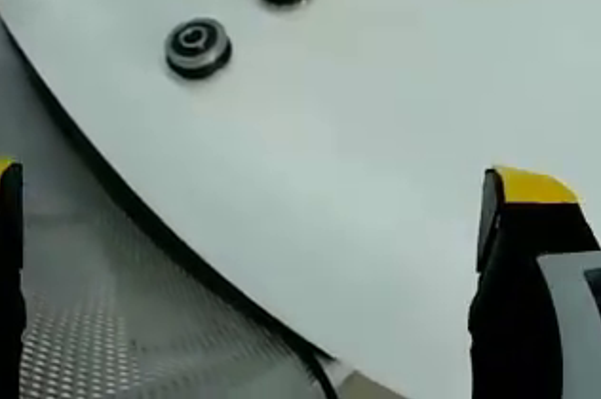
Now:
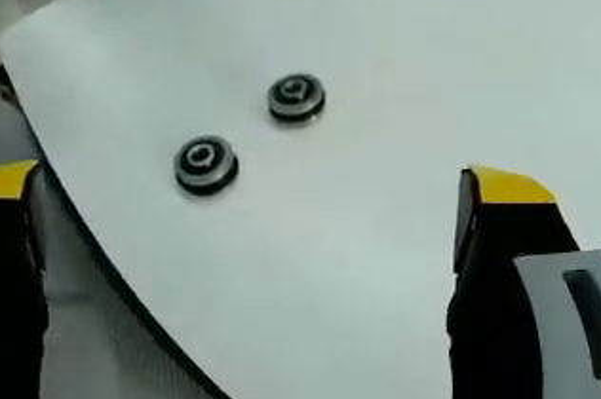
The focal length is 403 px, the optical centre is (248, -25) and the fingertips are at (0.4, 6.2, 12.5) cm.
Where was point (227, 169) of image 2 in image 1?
[220, 51]
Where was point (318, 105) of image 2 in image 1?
out of view
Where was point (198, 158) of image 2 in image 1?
[191, 40]
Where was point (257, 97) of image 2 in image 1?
out of view
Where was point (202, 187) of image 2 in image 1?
[194, 70]
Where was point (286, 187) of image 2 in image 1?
[278, 72]
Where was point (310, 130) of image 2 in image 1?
[301, 13]
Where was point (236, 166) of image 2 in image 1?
[229, 48]
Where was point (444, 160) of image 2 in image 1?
[431, 77]
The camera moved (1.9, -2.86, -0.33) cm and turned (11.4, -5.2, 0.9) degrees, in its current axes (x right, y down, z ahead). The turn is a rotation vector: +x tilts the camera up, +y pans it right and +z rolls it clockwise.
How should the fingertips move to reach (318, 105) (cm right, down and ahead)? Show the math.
Same point in image 1: out of view, so can't triangulate
Depth ≈ 27.5 cm
Right of the camera ≈ 5.0 cm
Down from the camera ≈ 9.3 cm
Offset = (right, down, depth) - fingertips = (5.0, 9.3, 27.5) - (0.4, 6.2, 12.5) = (4.6, 3.1, 15.0) cm
Is that point where the fingertips would close? no
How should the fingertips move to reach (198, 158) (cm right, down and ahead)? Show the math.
Same point in image 1: (191, 40)
Lens distortion: too large to triangulate
Depth ≈ 24.7 cm
Right of the camera ≈ -3.3 cm
Down from the camera ≈ 12.2 cm
Offset = (right, down, depth) - fingertips = (-3.3, 12.2, 24.7) - (0.4, 6.2, 12.5) = (-3.7, 6.0, 12.2) cm
Is that point where the fingertips would close? no
